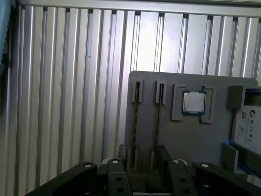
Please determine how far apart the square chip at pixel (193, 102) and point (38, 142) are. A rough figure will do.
273 millimeters

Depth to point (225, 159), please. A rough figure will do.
245 millimeters

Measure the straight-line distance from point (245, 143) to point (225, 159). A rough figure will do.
46 millimeters

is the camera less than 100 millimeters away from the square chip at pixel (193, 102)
no

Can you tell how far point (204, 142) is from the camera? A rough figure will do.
255 millimeters

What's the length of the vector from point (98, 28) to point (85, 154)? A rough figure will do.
216 millimeters

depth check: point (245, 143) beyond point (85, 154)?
no

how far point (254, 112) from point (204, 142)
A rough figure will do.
84 millimeters

